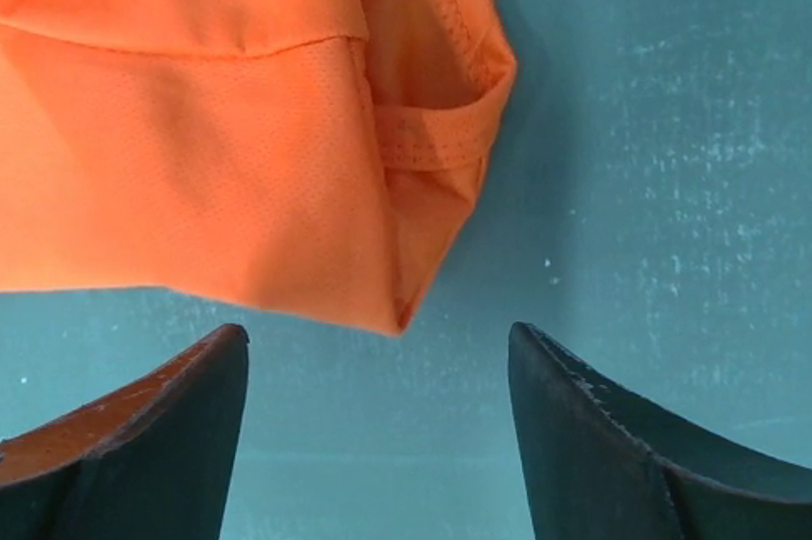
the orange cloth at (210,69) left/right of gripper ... Left.
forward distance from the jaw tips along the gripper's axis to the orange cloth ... 1.8 in.
